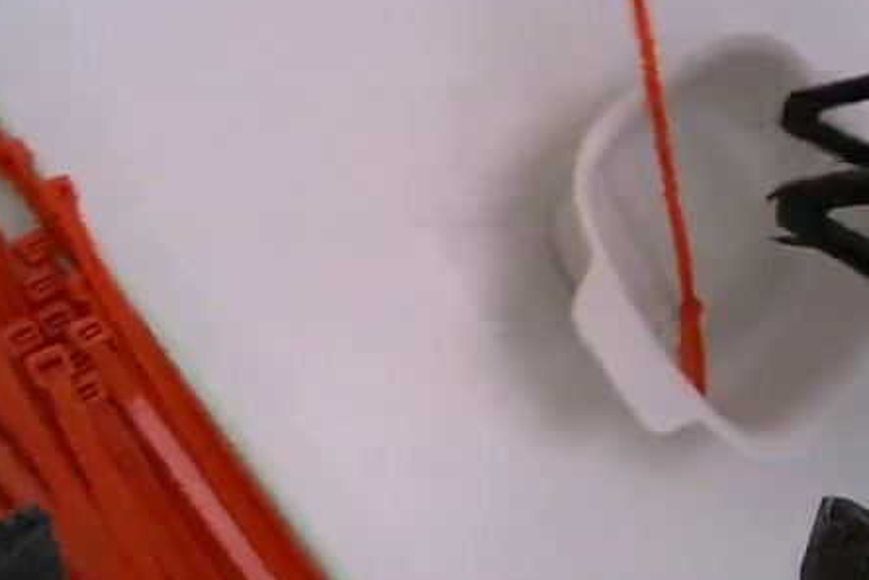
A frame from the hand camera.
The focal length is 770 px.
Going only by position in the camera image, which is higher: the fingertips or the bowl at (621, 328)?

the bowl at (621, 328)

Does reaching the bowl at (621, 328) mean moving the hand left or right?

right

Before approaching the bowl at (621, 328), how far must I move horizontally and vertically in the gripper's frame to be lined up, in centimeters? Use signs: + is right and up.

6.3, -5.9

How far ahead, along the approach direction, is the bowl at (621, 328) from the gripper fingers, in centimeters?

15.1

